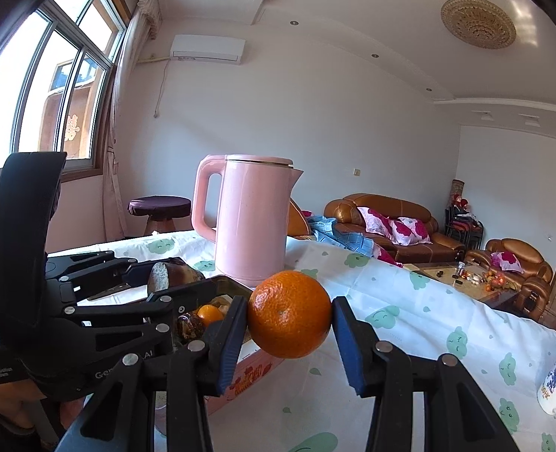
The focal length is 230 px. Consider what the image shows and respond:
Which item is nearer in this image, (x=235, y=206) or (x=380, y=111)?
(x=235, y=206)

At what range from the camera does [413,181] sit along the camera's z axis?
10.390ft

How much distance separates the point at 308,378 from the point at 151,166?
2516 mm

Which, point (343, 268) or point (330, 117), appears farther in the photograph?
point (330, 117)

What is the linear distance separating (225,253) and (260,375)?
0.246m

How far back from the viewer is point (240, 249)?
396mm

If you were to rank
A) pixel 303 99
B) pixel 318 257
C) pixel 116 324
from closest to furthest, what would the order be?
pixel 116 324 < pixel 318 257 < pixel 303 99

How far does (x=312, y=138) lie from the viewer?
259.0 cm

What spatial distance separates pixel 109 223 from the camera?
181.7 cm

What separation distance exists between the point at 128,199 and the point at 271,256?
7.867 feet

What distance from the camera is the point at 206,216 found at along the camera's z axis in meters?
2.424

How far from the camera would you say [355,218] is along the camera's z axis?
2.462 m

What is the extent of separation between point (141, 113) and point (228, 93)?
977 millimetres

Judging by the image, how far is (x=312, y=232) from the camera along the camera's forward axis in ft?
4.661

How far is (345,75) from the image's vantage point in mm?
2465

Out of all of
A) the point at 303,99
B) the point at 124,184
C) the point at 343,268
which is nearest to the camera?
the point at 343,268

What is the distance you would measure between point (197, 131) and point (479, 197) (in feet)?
15.055

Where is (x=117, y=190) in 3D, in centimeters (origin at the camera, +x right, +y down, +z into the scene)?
(-157.3, -37.3, 184.0)

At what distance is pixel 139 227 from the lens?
213.6 centimetres

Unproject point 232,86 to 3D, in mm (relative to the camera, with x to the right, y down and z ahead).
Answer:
(-512, -1546, 2168)

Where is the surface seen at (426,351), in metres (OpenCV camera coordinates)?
(0.215, 0.178, 0.243)

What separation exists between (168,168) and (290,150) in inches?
54.02

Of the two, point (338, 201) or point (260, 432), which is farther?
point (338, 201)
